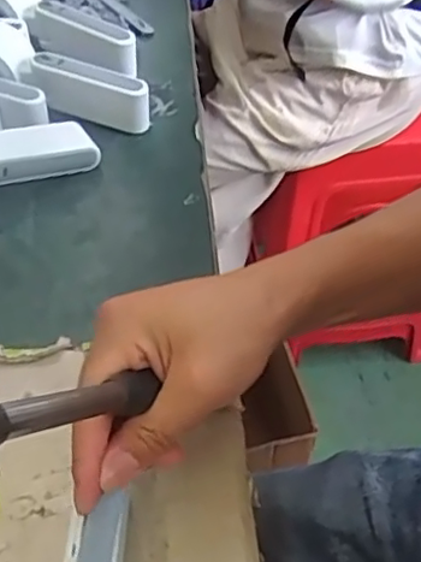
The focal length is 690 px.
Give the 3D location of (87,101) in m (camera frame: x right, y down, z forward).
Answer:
(-0.100, -0.144, 0.580)

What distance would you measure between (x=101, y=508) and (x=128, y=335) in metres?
0.082

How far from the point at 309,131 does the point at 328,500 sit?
1.646 ft

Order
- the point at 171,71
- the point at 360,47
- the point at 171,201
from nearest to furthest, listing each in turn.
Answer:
the point at 171,201
the point at 171,71
the point at 360,47

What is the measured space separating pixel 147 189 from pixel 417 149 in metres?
0.589

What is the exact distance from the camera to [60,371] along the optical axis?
43.3 centimetres

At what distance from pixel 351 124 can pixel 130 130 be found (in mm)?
409

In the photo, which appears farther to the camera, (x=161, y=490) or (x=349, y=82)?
(x=349, y=82)

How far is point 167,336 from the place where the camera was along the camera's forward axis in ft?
1.048

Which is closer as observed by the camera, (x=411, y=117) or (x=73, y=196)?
(x=73, y=196)

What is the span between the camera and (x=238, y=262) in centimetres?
113.3

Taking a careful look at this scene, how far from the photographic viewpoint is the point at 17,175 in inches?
20.61

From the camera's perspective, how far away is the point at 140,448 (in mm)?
317

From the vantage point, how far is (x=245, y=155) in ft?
3.039

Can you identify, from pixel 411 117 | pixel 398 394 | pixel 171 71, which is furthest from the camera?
pixel 398 394

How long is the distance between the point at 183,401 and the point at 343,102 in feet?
2.151

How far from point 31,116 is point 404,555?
0.438 metres

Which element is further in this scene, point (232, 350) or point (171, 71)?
point (171, 71)

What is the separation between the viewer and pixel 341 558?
525 mm

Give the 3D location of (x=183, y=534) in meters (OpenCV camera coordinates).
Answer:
(-0.014, 0.135, 0.356)

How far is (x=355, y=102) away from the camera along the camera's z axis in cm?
88.5

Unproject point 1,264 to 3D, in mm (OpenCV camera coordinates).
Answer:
(-146, -11, 487)

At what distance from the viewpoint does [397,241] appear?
0.389 m
